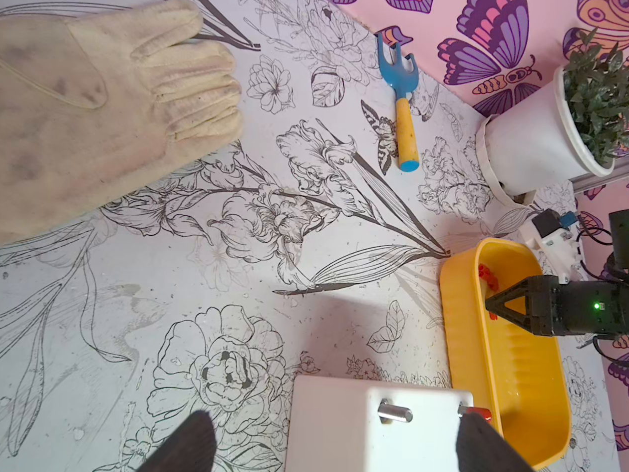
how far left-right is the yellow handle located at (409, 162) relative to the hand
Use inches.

3.6 inches right.

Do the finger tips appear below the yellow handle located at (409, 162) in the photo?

Yes.

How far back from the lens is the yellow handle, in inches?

17.1 inches.

